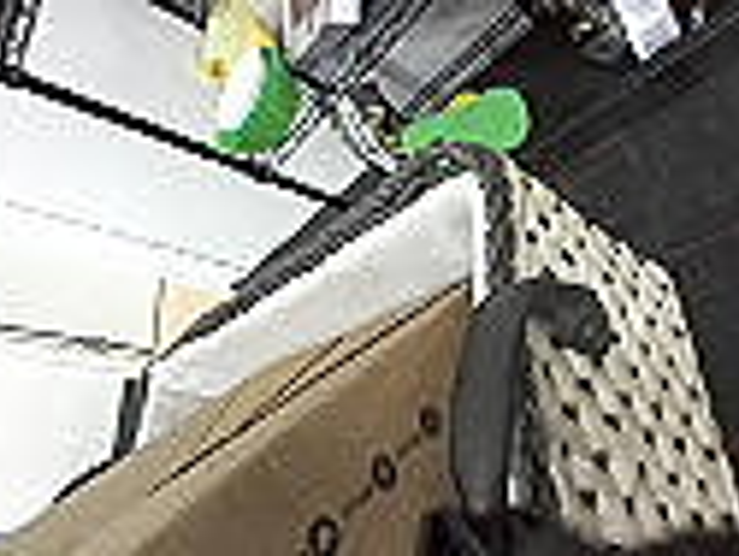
Please report the distance between the lens and the spot at (198, 239). Use cm.
191
Please tell me the depth of the spot at (50, 186) as seen from the camera. Use cm.
160
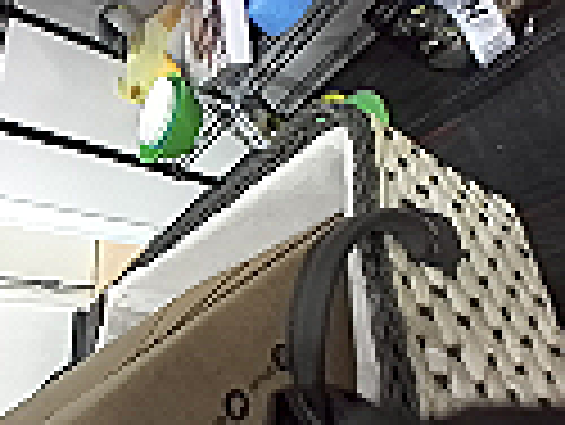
Please report the distance between the lens and the spot at (476, 74). Use cm.
83
Please tell me the depth of the spot at (88, 192) as seen from the camera. Use cm.
164
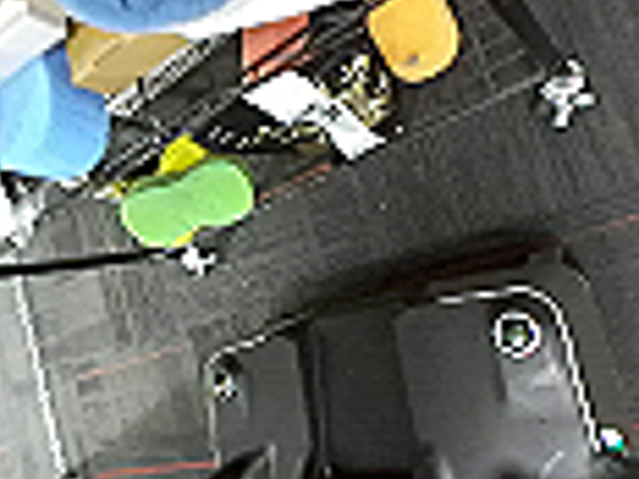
Please report the distance between the lens and the spot at (300, 222). Use cm.
111
Please tell me the depth of the spot at (630, 178) as seen from the camera. Use cm.
73
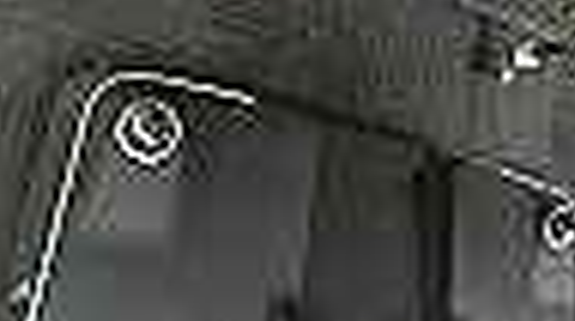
Please report the distance between the lens and the spot at (202, 69). Use cm.
79
Please tell me the depth of the spot at (475, 311) as seen from the camera. Use cm.
61
